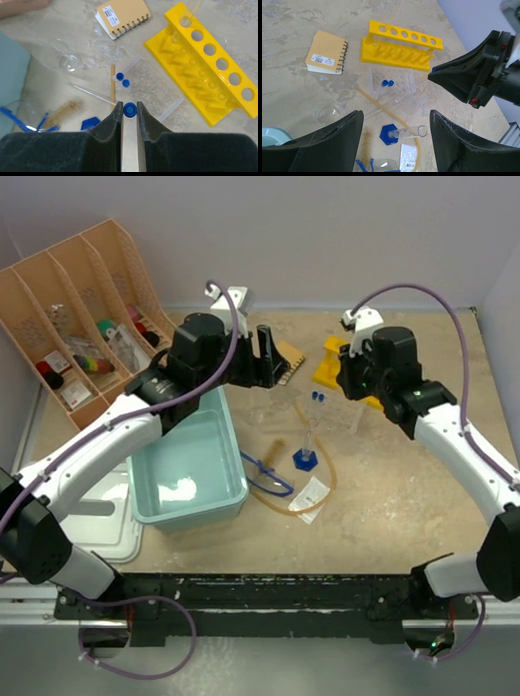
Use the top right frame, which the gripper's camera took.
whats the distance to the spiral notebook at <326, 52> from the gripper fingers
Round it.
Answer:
I'd put it at 13 inches.
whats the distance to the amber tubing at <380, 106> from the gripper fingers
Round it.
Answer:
I'd put it at 11 inches.
